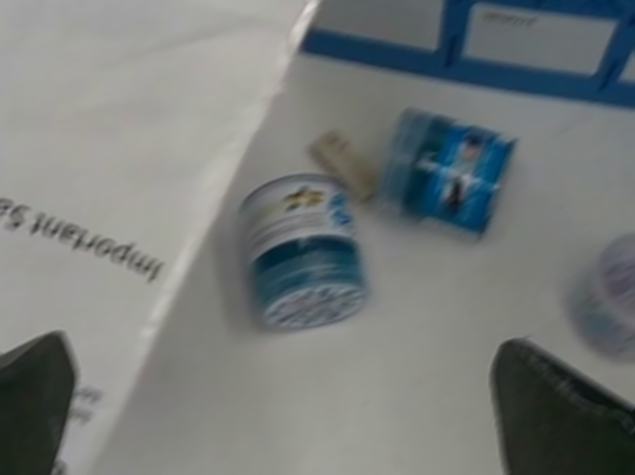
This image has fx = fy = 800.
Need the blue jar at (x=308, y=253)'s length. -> 91 mm.
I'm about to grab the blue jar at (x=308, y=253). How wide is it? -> 65 mm.
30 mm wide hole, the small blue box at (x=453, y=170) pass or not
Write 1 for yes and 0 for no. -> 0
